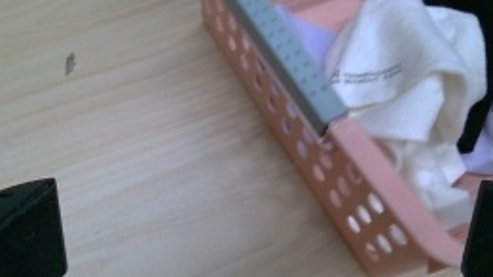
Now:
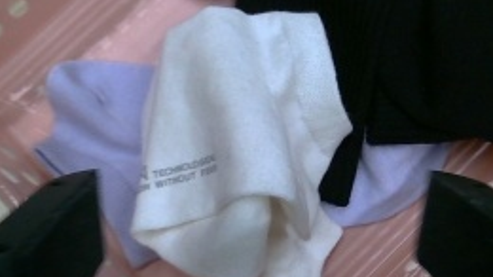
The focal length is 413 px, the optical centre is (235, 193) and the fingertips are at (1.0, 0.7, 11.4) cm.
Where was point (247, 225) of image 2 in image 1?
[429, 96]
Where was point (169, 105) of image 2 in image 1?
[363, 36]
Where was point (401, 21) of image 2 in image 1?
out of view
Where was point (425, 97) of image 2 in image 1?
out of view
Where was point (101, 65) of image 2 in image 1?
[304, 19]
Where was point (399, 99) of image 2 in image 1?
out of view
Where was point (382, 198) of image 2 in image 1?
out of view
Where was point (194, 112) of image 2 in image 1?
[383, 43]
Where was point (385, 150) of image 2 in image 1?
out of view
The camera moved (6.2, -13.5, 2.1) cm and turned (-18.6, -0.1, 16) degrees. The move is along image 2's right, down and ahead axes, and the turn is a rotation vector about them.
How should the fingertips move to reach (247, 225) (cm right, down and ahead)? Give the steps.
In image 1: (429, 96)
Lens distortion: small
Without the rotation = (429, 96) rotated by (18.6, 0.1, -16) degrees = (402, -125)
Shift in y = -125 − 225 = -350 px
Pixels from centre = -125 − 193 = -318 px
Depth = (focal length × move down − pixels from centre × move ahead) / shift = (413 × (-13.5) − (-318) × 2.1) / (-350) = (-5575.5 − (-667.8)) / (-350) = -4907.7 / (-350) = 14.0 cm
Right of the camera = (x − centre x) × depth / focal length = (247 − 235) × 14.0 / 413 = 0.4 cm
Down from the camera = (y − centre y) × depth / focal length = (225 − 193) × 14.0 / 413 = 1.1 cm
Offset = (right, down, depth) − fingertips = (0.4, 1.1, 14.0) − (1.0, 0.7, 11.4) = (-0.6, 0.4, 2.6) cm
If I closed now, would that point be between the fingertips? no
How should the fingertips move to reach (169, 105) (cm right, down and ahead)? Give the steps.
In image 1: (363, 36)
Lens distortion: small
Without the rotation = (363, 36) rotated by (18.6, 0.1, -16) degrees = (312, -185)
Shift in y = -185 − 105 = -290 px
Pixels from centre = -185 − 193 = -378 px
Depth = (focal length × move down − pixels from centre × move ahead) / shift = (413 × (-13.5) − (-378) × 2.1) / (-290) = (-5575.5 − (-793.8)) / (-290) = -4781.7 / (-290) = 16.5 cm
Right of the camera = (x − centre x) × depth / focal length = (169 − 235) × 16.5 / 413 = -2.6 cm
Down from the camera = (y − centre y) × depth / focal length = (105 − 193) × 16.5 / 413 = -3.5 cm
Offset = (right, down, depth) − fingertips = (-2.6, -3.5, 16.5) − (1.0, 0.7, 11.4) = (-3.6, -4.2, 5.1) cm
If I closed now, would that point be between the fingertips? no
